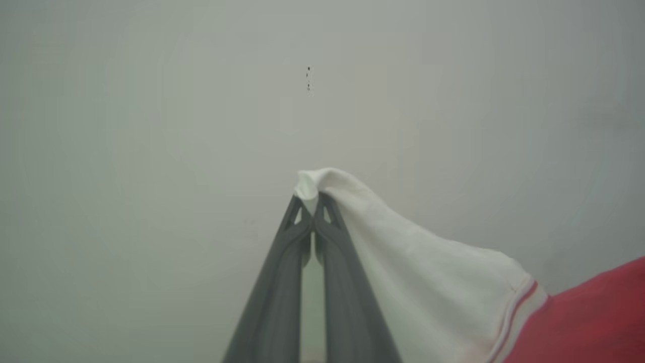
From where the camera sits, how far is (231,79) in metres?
0.458
